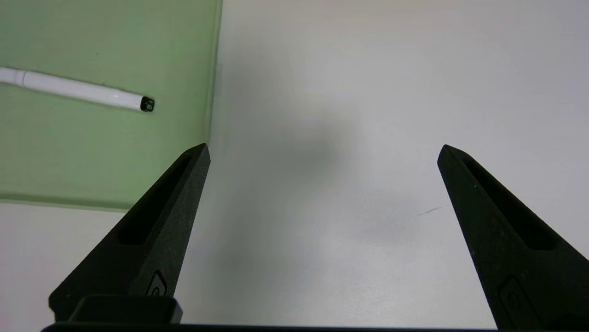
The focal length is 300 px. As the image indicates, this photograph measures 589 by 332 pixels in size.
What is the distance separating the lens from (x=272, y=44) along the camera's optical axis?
10.84 inches

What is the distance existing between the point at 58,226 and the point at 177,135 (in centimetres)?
14.0

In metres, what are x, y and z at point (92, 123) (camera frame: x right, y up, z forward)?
(-0.191, 0.042, 0.277)

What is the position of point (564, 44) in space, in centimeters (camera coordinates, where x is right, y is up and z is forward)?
(23.8, 11.0, 26.3)

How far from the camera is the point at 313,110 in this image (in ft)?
0.884

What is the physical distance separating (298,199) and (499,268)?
19.4cm

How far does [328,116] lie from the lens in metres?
0.268

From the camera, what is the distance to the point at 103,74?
278 mm

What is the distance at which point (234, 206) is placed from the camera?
0.267 metres

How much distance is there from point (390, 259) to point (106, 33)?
0.334 m

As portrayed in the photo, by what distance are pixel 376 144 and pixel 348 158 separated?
0.028m

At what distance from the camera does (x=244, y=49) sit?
27.6 cm

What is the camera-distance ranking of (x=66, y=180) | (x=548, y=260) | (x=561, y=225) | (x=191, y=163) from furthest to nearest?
1. (x=66, y=180)
2. (x=561, y=225)
3. (x=191, y=163)
4. (x=548, y=260)

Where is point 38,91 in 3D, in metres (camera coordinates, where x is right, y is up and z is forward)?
(-0.245, 0.072, 0.281)

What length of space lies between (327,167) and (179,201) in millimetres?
189

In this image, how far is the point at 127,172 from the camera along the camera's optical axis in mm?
272

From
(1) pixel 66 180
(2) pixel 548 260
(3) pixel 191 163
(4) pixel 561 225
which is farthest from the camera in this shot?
(1) pixel 66 180

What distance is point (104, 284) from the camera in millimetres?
61

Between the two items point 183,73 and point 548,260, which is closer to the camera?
point 548,260

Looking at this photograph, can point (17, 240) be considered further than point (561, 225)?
Yes

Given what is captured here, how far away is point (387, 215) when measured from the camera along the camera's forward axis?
0.260 metres

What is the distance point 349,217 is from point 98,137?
0.792 ft

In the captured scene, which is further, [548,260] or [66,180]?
[66,180]
